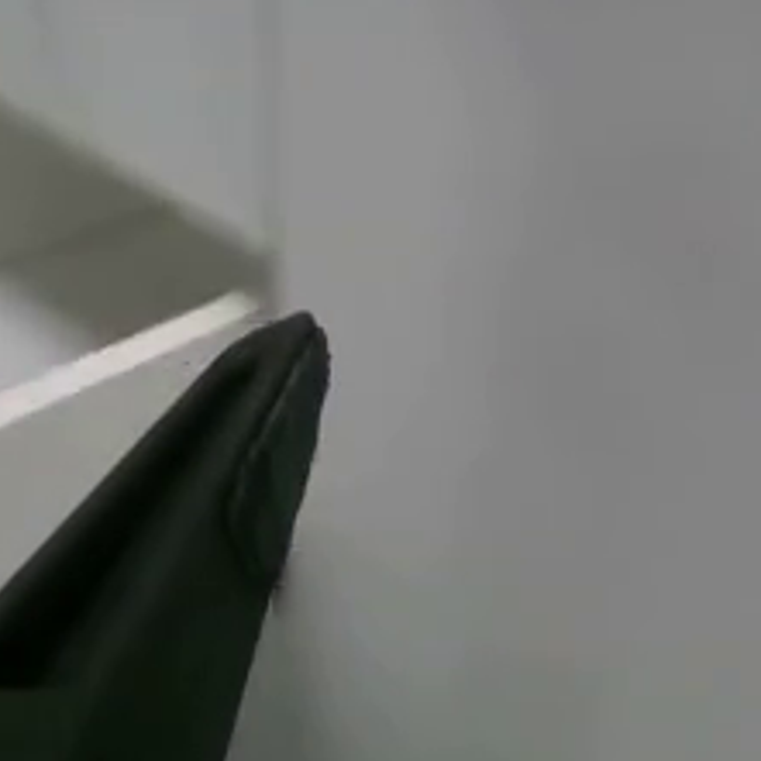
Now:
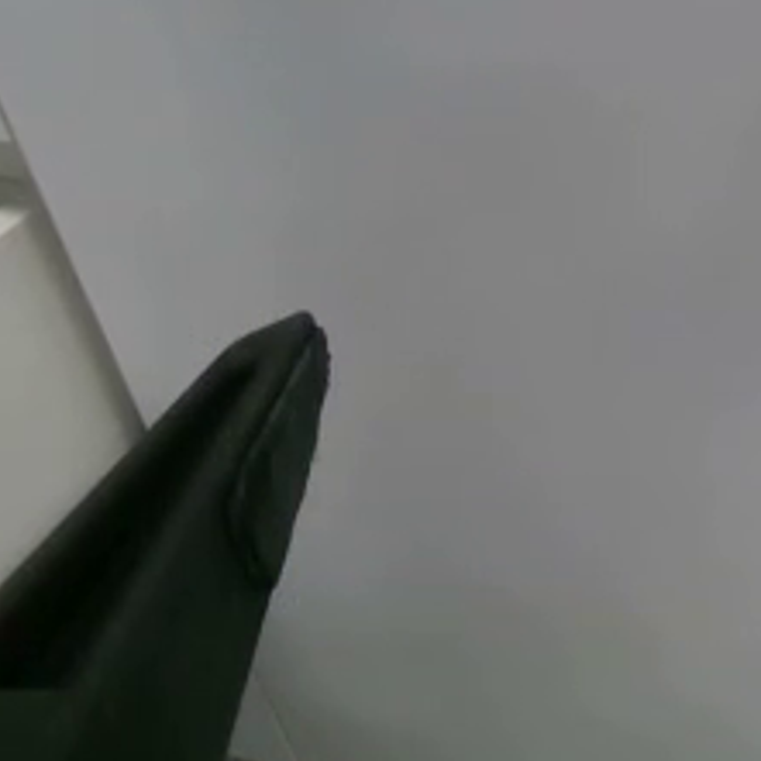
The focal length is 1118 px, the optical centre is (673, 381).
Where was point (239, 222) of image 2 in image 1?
[439, 401]
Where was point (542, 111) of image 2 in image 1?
[748, 436]
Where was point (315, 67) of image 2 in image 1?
[560, 316]
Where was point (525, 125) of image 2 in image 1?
[728, 440]
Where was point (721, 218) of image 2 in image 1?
out of view
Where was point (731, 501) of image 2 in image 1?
out of view
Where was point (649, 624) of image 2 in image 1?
out of view
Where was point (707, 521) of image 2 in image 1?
out of view
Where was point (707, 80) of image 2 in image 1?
out of view
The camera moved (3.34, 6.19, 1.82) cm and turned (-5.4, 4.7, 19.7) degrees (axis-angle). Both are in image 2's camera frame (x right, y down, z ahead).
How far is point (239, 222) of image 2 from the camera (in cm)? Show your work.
Match in image 1: (439, 401)
Lens distortion: small
Corrected for the turn = (439, 401) rotated by (5.4, -4.7, -19.7) degrees = (346, 392)
Disparity in y = 392 − 222 = 170 px
Pixels from centre = 392 − 381 = 11 px
Depth = (focal length × move down − pixels from centre × move ahead) ÷ disparity = (1118 × 6.19 − 11 × 1.82) ÷ 170 = (6920.42 − 20.02) ÷ 170 = 6900.4 ÷ 170 = 40.6 cm
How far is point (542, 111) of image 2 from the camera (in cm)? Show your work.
Match in image 1: (748, 436)
Lens distortion: small
Corrected for the turn = (748, 436) rotated by (5.4, -4.7, -19.7) degrees = (654, 320)
Disparity in y = 320 − 111 = 209 px
Pixels from centre = 320 − 381 = -61 px
Depth = (focal length × move down − pixels from centre × move ahead) ÷ disparity = (1118 × 6.19 − (-61) × 1.82) ÷ 209 = (6920.42 − (-111.02)) ÷ 209 = 7031.44 ÷ 209 = 33.6 cm
